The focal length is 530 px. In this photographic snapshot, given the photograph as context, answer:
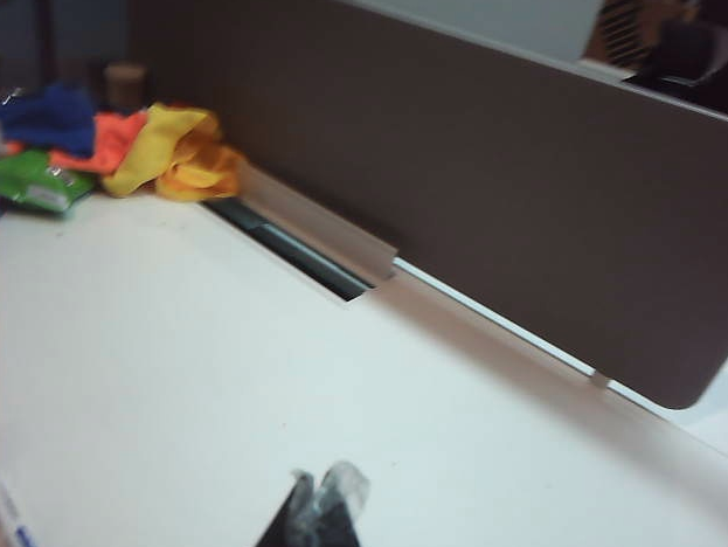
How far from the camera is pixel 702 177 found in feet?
1.727

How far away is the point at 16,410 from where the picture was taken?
19.97 inches

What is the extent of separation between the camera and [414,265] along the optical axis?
0.805m

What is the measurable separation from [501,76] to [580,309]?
0.296 meters

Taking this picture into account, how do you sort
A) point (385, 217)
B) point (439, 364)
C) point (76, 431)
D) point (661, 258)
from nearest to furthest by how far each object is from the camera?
point (76, 431) < point (661, 258) < point (439, 364) < point (385, 217)

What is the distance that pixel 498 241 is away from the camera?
2.283 feet

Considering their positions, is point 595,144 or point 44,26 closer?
point 595,144

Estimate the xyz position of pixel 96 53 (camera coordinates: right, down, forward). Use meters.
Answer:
(-0.615, -0.507, 1.231)

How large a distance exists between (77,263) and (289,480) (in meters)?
0.437

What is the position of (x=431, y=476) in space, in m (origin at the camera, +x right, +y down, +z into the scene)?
(0.067, 0.200, 0.525)

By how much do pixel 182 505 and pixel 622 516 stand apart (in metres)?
0.415

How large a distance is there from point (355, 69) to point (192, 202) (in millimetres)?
370

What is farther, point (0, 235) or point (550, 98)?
point (0, 235)

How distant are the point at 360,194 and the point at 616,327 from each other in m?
0.403

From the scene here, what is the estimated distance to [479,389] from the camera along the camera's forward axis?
0.642 metres

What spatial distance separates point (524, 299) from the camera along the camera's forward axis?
70.3 cm

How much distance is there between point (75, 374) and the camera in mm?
557

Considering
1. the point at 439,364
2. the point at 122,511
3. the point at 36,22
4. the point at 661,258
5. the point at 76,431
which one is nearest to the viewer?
the point at 122,511

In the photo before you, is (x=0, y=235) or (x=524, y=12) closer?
(x=0, y=235)

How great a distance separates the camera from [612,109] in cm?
55.6

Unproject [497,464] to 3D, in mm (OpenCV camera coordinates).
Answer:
(138, 198, 552)

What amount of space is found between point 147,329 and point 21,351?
0.414 ft

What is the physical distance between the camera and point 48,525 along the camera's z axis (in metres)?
0.422
